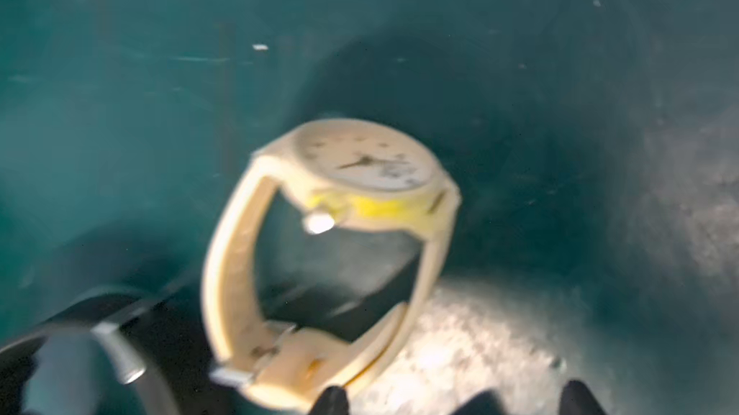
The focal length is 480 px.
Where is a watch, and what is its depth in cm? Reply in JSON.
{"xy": [364, 180], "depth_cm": 9.5}
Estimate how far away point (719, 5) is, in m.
0.10
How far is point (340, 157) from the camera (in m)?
0.10
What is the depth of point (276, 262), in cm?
12.8
